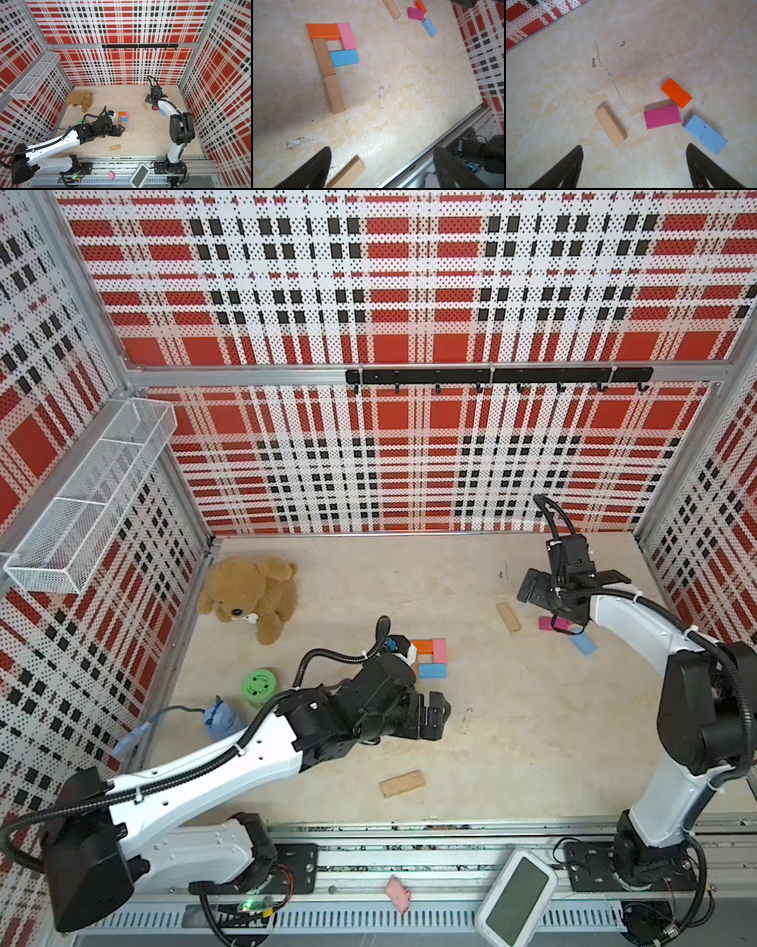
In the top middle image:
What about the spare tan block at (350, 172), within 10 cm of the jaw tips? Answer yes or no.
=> No.
